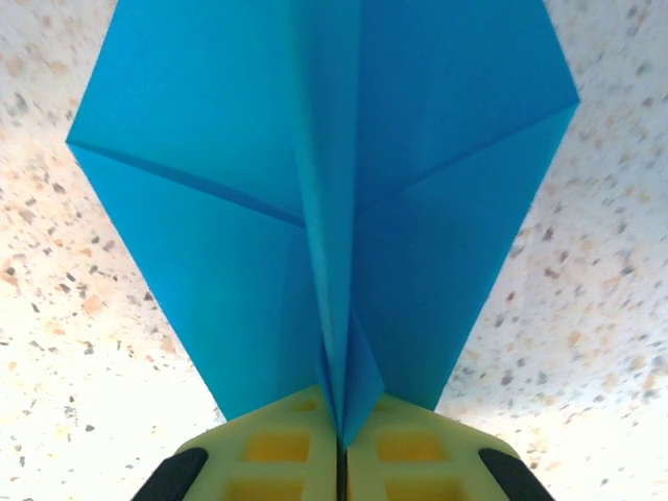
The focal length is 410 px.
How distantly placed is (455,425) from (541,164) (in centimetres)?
6.1

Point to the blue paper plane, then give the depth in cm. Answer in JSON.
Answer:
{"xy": [230, 209], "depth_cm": 8.4}

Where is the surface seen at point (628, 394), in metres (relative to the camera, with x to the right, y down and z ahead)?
(0.081, 0.039, 0.112)

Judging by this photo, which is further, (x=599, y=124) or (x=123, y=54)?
(x=599, y=124)

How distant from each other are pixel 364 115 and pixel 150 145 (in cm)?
4.3

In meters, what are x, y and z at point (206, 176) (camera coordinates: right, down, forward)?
(-0.026, -0.016, 0.082)

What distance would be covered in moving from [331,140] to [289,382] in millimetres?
55

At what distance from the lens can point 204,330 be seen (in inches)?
3.60

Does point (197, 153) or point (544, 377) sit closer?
point (197, 153)

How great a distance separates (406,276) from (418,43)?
49 mm

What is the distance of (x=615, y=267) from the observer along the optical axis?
0.349ft

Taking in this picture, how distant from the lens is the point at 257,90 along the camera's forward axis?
80mm

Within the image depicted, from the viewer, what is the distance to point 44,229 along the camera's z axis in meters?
0.097

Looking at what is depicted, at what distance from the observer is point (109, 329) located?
10.1 cm

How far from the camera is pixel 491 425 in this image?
4.35 inches

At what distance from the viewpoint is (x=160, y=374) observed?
0.103 metres

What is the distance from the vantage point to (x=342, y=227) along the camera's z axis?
0.084 meters
